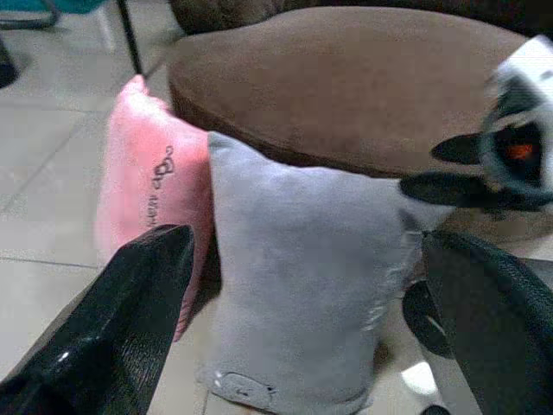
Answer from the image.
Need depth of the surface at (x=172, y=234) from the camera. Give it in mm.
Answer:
The depth is 87 millimetres.
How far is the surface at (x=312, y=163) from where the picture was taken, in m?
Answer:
The camera is 0.438 metres from the surface at (x=312, y=163).
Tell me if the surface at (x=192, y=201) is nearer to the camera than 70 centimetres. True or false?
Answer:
True.
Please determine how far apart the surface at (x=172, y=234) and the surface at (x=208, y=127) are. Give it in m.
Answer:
About 0.427 metres, straight-line.
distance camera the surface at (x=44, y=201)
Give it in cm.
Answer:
81.5 centimetres, roughly.
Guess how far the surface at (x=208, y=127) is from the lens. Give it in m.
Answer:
The camera is 0.489 metres from the surface at (x=208, y=127).
